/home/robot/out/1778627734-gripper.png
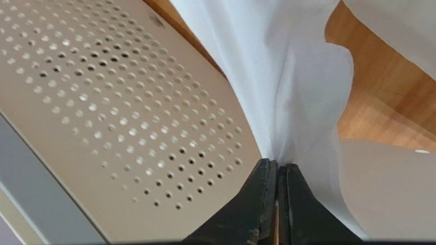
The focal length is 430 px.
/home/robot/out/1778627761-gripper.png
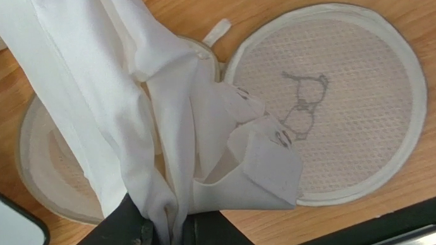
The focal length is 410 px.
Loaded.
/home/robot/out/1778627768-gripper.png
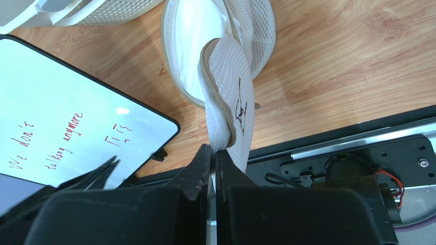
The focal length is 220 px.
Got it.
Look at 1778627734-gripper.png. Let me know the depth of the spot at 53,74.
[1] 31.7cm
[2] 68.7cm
1
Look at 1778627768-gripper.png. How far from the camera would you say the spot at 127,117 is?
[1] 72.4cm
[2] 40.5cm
2
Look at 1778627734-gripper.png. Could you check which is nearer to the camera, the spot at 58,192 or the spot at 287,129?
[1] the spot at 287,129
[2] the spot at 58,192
1
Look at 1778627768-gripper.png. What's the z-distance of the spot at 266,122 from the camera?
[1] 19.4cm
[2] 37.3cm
2
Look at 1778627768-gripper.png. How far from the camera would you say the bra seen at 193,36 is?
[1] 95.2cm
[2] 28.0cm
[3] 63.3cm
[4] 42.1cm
2
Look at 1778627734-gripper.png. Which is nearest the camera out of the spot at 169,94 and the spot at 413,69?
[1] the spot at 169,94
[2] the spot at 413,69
2
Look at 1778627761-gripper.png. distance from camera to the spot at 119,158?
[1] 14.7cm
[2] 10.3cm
2
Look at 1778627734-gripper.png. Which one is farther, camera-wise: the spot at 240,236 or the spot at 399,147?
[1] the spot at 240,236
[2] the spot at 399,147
2
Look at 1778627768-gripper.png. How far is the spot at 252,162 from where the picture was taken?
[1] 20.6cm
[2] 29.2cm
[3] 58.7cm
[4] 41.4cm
4
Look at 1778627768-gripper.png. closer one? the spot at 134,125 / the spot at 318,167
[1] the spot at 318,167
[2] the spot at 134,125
1
